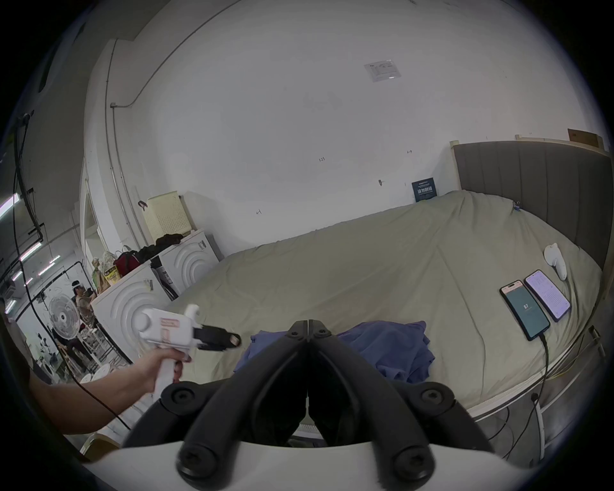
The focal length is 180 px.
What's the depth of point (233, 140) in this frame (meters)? 1.264
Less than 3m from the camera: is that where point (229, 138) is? yes
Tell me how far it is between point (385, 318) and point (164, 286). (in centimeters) 151.8
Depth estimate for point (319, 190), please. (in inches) 50.8
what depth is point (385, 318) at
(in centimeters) 38.1
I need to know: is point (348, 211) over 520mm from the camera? yes
